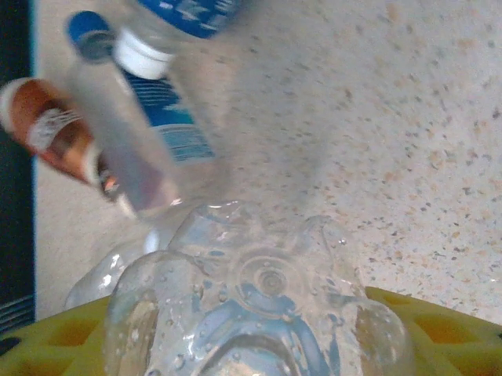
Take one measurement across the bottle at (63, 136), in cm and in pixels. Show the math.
Physical span ~ 4.8 cm
Edges: (44, 161), (81, 115)
Apparent span = sqrt((81 - 44)**2 + (161 - 115)**2) = 59 px
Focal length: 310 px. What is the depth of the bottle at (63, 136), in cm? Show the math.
Distance from the camera = focal length * physical span / apparent span = 310 * 4.8 / 59 = 25.2 cm
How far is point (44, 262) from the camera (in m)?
0.455
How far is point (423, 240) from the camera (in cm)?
14.7
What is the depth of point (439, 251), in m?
0.144
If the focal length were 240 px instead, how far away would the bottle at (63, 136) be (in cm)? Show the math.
Distance from the camera = focal length * physical span / apparent span = 240 * 4.8 / 59 = 19.5 cm
